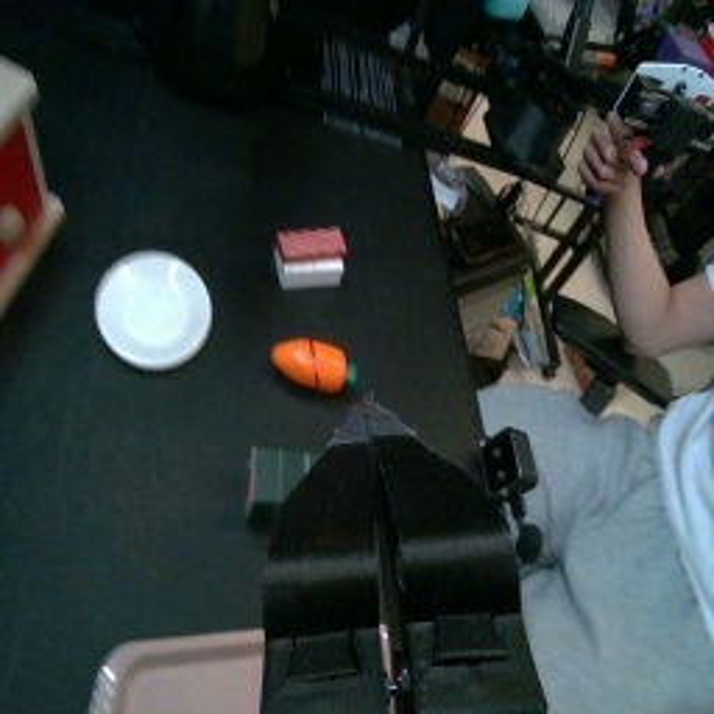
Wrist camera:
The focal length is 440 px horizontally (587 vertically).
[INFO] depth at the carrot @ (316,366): 41.1 cm.
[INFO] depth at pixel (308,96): 60.8 cm.
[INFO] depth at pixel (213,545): 34.0 cm.
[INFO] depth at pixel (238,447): 37.9 cm.
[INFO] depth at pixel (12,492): 31.3 cm.
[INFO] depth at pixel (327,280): 48.7 cm.
